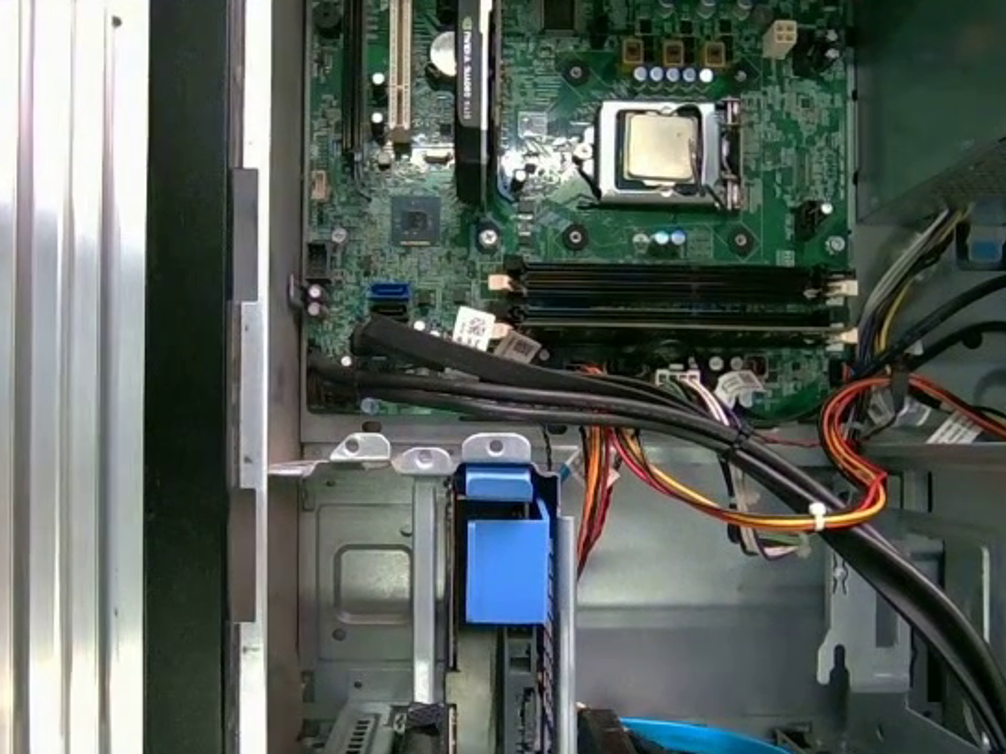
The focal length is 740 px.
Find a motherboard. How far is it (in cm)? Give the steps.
Position in the image: (559, 175)
Edge pixels: (307, 202), (847, 202)
Size in the image = 847 − 307 = 540 px
Physical size ≈ 24.4 cm
Depth = focal length × physical size / size in the image = 740 × 24.4 / 540 = 33.4 cm
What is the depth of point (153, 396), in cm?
16.7
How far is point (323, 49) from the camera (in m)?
0.33
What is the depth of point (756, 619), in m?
0.34
